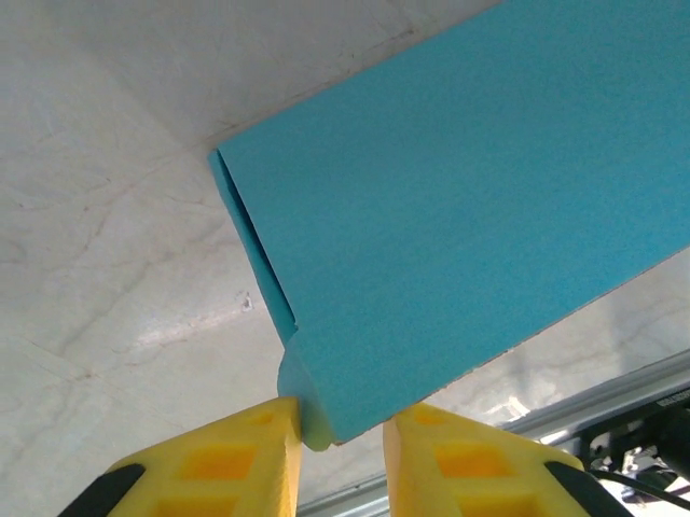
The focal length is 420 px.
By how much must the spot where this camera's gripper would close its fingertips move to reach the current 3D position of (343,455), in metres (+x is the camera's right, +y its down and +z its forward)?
(0.002, 0.099, 0.196)

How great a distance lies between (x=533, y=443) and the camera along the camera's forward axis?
6.9 cm

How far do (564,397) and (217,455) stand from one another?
0.344 m

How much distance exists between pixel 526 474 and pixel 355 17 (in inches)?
7.70

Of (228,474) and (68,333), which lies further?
(68,333)

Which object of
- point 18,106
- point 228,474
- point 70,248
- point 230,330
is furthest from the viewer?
point 230,330

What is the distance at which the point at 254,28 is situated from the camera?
0.601ft

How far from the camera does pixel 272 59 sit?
0.623 feet

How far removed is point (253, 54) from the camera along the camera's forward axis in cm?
18.7

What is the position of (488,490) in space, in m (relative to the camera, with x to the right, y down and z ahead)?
(0.021, 0.032, 0.058)

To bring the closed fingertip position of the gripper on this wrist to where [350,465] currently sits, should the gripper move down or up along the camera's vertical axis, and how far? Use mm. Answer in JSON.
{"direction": "down", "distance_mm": 109}

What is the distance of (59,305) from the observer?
201mm

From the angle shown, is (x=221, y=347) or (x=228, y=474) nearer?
(x=228, y=474)

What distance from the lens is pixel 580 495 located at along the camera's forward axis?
0.056 m

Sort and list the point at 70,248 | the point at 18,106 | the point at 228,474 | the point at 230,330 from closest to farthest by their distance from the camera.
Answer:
the point at 228,474
the point at 18,106
the point at 70,248
the point at 230,330

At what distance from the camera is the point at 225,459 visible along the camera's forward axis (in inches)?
2.81

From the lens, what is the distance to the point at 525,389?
31.9 centimetres

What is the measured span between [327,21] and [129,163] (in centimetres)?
11.0

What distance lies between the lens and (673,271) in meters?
0.320

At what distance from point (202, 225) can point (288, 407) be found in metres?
0.144

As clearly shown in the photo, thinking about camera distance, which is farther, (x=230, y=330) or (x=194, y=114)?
(x=230, y=330)

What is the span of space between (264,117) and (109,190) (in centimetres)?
7.8

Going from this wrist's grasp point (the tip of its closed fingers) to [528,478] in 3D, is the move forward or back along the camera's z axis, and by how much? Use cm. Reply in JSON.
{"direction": "back", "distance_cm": 3.3}

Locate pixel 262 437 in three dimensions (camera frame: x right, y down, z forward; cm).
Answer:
(-1.3, 3.0, 7.1)

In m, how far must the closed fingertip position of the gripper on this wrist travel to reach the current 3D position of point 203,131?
0.150

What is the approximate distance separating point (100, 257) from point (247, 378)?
0.103 m

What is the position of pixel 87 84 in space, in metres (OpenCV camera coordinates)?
(-0.104, -0.073, 0.173)
